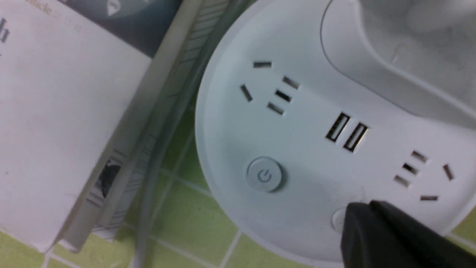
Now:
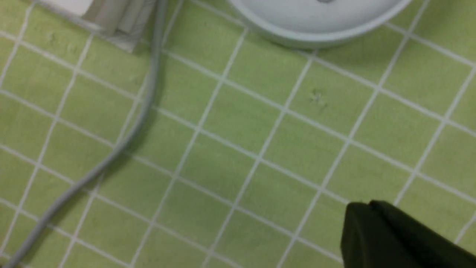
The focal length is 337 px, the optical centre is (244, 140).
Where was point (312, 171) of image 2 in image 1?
out of view
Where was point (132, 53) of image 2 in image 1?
[113, 240]
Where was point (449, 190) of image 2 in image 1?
out of view
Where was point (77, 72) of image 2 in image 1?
[49, 256]
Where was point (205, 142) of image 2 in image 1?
out of view
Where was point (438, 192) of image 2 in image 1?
out of view
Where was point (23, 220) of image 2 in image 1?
out of view
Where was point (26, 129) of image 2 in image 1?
out of view
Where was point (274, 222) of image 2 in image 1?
out of view
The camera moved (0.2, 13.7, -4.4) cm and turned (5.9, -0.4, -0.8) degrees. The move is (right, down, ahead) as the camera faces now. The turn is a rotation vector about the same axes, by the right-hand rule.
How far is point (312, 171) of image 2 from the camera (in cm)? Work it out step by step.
Same point in image 1: out of view, so can't triangulate
Estimated depth ≈ 23.5 cm
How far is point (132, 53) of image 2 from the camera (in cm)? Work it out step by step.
Same point in image 1: (113, 240)
Lens distortion: small
Corrected for the turn = (113, 240) rotated by (-5.9, 0.4, 0.8) degrees = (109, 277)
Parallax in y = 277 − 53 = 224 px
Pixels from centre = 277 − 140 = 137 px
Depth = (focal length × move down − pixels from centre × move ahead) ÷ parallax = (337 × 13.7 − 137 × (-4.4)) ÷ 224 = (4616.9 − (-602.8)) ÷ 224 = 5219.7 ÷ 224 = 23.3 cm
